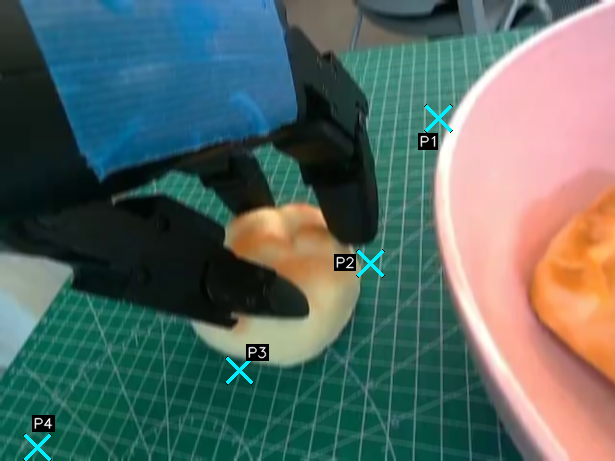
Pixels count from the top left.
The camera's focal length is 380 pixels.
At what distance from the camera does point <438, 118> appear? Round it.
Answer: 0.26 metres.
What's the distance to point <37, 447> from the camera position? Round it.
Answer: 0.18 metres.
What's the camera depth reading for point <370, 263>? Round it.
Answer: 0.20 metres.
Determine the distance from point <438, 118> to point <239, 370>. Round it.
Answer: 0.20 metres.
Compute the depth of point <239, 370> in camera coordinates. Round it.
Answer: 0.18 metres.
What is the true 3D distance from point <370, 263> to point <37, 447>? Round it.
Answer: 0.18 metres.
